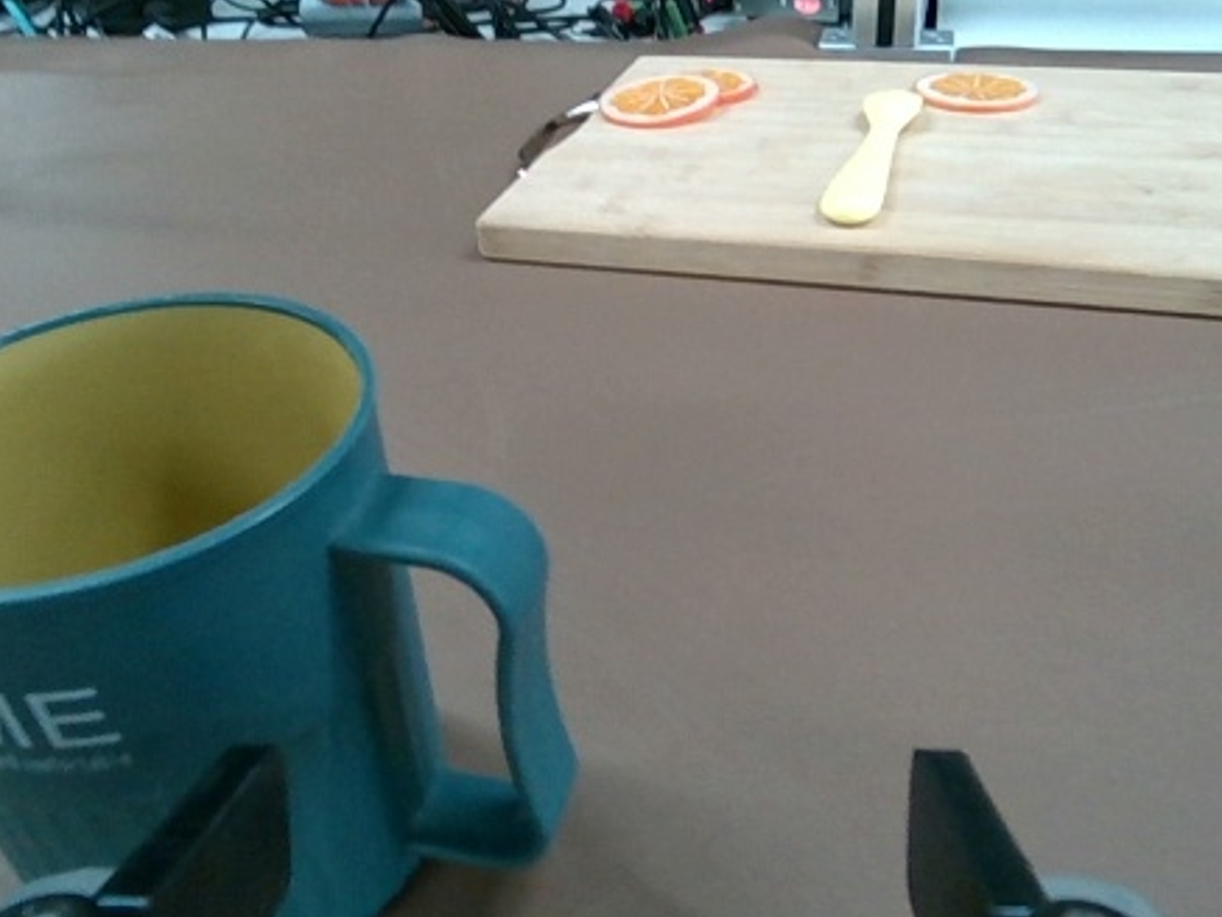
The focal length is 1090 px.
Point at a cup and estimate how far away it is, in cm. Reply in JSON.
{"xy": [149, 580], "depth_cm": 13.7}
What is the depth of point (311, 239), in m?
0.462
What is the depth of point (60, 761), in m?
0.150
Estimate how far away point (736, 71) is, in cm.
58.3
